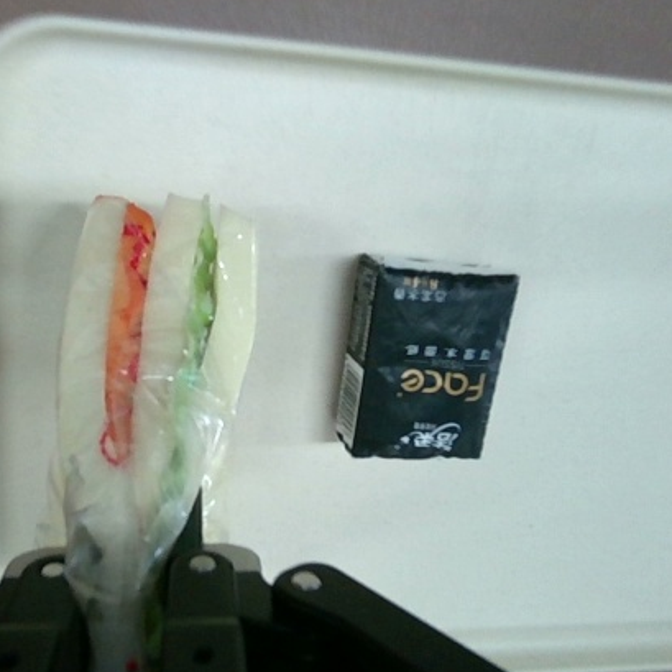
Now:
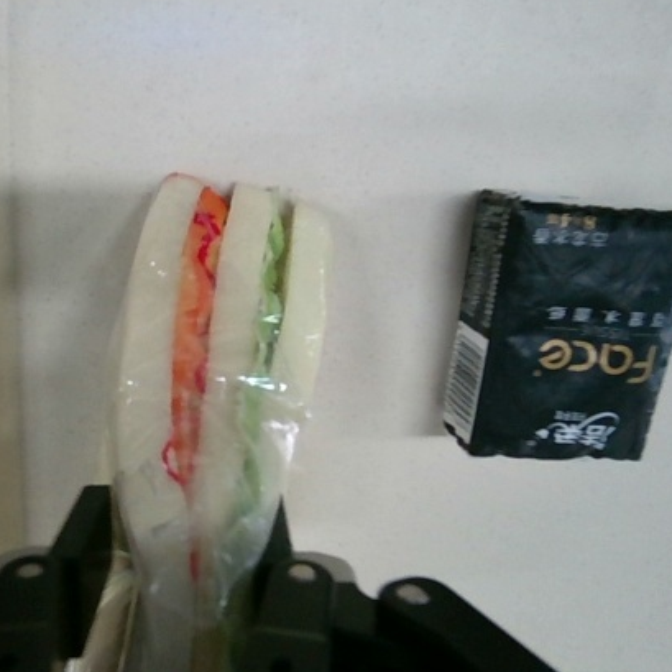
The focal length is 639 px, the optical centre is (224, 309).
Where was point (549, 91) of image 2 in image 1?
[411, 180]
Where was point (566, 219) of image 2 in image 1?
[416, 281]
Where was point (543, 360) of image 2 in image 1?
[403, 385]
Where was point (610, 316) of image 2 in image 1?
[450, 352]
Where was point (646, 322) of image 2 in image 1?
[476, 357]
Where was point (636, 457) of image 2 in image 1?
[476, 456]
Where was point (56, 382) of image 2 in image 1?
[30, 402]
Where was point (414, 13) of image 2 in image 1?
[309, 123]
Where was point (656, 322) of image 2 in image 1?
[484, 356]
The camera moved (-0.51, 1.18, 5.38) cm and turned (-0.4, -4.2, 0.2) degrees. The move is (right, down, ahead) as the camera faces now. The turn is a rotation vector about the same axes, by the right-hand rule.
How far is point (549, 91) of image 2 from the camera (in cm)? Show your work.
Same point in image 1: (411, 180)
Lens distortion: small
With the camera's turn undone = (411, 180) rotated by (0.4, 4.2, -0.2) degrees = (463, 171)
Shift in x = 463 - 549 = -86 px
Pixels from centre = 463 - 224 = 239 px
Depth = (focal length * move right - pixels from centre * move ahead) / shift = (639 * (-0.51) - 239 * 5.38) / (-86) = (-325.89 - 1285.82) / (-86) = -1611.71 / (-86) = 18.7 cm
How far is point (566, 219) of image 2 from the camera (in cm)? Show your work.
Same point in image 1: (416, 281)
Lens distortion: small
With the camera's turn undone = (416, 281) rotated by (0.4, 4.2, -0.2) degrees = (468, 275)
Shift in x = 468 - 566 = -98 px
Pixels from centre = 468 - 224 = 244 px
Depth = (focal length * move right - pixels from centre * move ahead) / shift = (639 * (-0.51) - 244 * 5.38) / (-98) = (-325.89 - 1312.72) / (-98) = -1638.61 / (-98) = 16.7 cm
